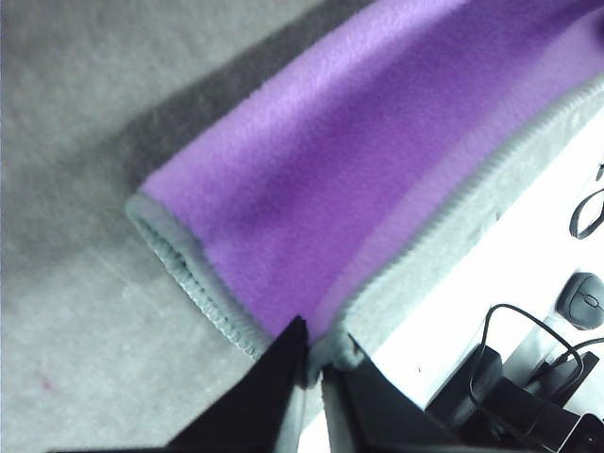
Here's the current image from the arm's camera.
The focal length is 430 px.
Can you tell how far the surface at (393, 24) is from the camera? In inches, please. 6.6
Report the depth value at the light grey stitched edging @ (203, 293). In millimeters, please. 155
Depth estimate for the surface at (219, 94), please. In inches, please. 5.5
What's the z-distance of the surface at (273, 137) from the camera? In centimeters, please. 15.3
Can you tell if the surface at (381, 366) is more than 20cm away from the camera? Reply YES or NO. YES.
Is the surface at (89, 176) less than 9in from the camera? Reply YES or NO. YES.
